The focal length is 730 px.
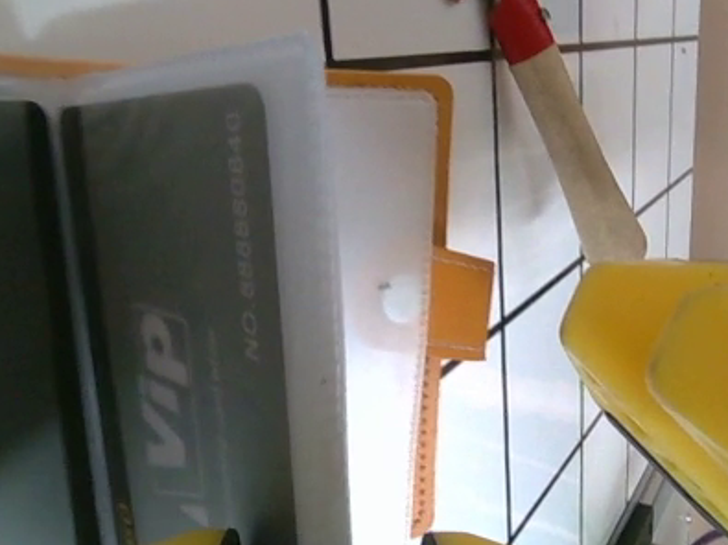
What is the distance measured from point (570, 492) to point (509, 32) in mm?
245

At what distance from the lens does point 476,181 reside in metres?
0.257

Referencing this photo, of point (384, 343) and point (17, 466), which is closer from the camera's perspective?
point (17, 466)

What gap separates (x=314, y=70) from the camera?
7.5cm

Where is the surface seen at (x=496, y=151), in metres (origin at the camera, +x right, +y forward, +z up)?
(0.048, 0.270, 0.044)

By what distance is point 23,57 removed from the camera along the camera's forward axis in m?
0.110

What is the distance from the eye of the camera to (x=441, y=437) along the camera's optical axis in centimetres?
24.9

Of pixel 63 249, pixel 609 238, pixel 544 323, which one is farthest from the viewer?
pixel 544 323

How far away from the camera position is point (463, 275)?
147 mm

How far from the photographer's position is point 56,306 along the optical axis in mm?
111

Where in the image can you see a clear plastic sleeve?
(371, 185)

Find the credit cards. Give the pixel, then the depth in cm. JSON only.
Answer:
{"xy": [168, 352], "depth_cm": 10.0}

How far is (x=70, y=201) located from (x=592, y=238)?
211 mm

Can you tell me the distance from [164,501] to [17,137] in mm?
59

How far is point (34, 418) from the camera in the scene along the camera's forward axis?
0.360 feet

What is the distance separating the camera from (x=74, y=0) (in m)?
0.120

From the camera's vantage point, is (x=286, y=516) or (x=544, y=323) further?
(x=544, y=323)

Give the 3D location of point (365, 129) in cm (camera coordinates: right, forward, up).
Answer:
(0.0, 12.7, 2.5)

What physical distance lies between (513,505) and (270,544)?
24.4cm
